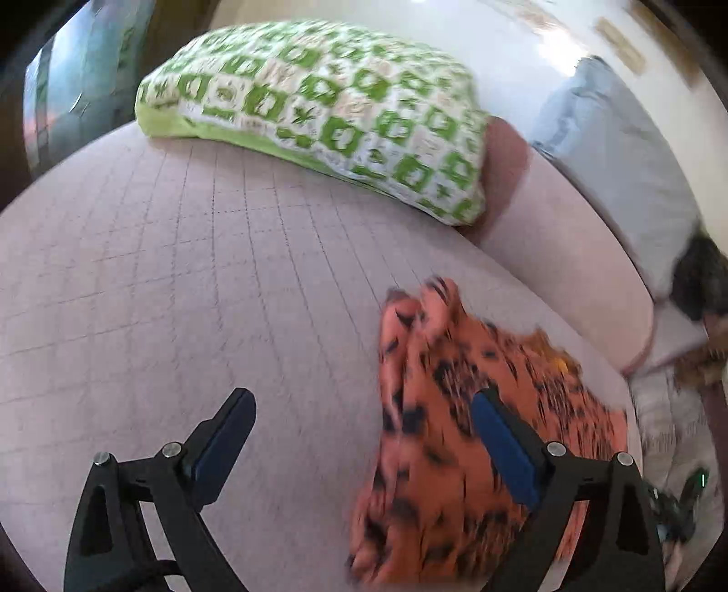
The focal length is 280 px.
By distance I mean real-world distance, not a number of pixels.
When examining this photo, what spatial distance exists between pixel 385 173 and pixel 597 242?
51.2 cm

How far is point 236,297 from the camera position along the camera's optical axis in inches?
8.04

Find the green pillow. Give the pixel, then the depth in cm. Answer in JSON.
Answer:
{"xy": [328, 114], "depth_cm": 26.0}

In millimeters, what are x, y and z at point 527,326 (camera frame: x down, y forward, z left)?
(23, 421, -278)

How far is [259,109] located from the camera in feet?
0.786

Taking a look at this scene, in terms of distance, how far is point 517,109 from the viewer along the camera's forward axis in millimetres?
485

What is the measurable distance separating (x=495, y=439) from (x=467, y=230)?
44.0cm

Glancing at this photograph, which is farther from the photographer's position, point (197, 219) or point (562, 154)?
point (562, 154)

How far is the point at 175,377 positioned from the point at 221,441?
0.103 metres

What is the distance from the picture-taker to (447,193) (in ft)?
1.104

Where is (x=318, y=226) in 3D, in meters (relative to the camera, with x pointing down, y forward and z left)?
(-0.095, 0.298, 0.050)

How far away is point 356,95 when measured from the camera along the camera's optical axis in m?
0.258

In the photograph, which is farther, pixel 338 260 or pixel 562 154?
pixel 562 154

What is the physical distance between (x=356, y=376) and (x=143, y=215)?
25.2 cm

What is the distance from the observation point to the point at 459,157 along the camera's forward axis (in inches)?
12.36

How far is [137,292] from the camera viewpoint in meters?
0.162

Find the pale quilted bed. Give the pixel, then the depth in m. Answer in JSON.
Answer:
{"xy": [182, 283], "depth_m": 0.186}

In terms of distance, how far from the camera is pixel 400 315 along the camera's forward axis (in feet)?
0.732

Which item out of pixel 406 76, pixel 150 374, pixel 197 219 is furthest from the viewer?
pixel 406 76
